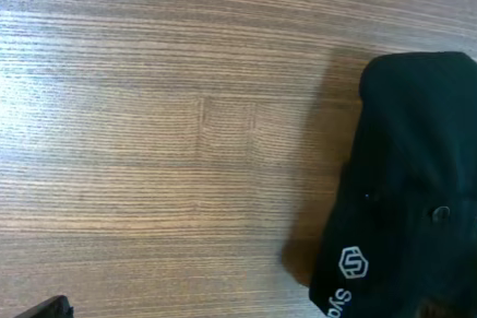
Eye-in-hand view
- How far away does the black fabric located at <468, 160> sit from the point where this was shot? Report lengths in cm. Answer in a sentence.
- The camera is separated from the black fabric located at <468, 160> by 23.9 cm.
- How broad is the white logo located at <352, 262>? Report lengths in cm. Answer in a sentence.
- Side to side, the width of the white logo located at <352, 262> is about 1.9 cm.
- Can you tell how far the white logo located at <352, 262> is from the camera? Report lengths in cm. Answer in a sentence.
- The z-distance from the camera to the white logo located at <352, 262> is 24.9 cm.
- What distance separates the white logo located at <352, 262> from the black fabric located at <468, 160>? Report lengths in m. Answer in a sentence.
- The straight-line distance between the white logo located at <352, 262> and the black fabric located at <468, 160> is 0.106 m.
